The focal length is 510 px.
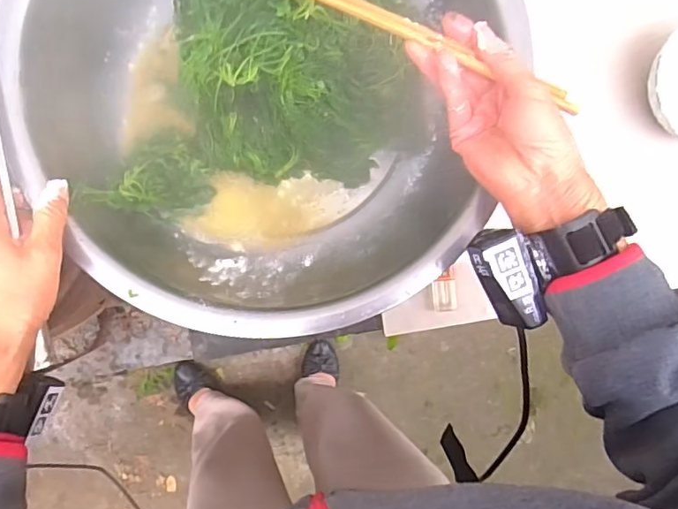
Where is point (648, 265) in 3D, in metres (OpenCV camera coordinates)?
(0.197, 0.007, 0.329)

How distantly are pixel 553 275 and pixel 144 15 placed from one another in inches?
17.24

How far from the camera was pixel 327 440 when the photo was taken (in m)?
0.880

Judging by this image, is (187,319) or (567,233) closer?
(567,233)

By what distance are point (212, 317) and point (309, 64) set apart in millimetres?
211

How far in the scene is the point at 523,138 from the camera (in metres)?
0.340

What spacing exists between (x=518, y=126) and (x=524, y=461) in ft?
4.492

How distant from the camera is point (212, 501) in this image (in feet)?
2.539

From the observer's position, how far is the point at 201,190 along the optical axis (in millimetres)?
504

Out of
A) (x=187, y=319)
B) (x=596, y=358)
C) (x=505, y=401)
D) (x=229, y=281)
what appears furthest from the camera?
(x=505, y=401)

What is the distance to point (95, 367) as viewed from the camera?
4.253ft

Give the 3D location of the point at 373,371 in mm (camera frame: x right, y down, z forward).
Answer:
(92, 309, 1386)

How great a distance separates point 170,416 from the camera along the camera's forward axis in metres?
1.324

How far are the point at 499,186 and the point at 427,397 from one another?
45.00 inches

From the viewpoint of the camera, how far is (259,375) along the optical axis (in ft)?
4.416

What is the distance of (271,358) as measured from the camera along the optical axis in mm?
1346

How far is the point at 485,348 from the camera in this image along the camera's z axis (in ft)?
4.548

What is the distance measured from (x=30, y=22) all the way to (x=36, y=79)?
0.146ft

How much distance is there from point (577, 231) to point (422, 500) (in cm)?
19.2

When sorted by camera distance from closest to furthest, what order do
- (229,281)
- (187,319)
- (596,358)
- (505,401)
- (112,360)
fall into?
(596,358), (187,319), (229,281), (112,360), (505,401)

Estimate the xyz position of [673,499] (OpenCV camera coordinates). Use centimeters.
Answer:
(19.3, 14.1, 30.8)

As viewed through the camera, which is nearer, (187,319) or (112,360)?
(187,319)

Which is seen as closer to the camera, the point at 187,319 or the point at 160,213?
the point at 187,319
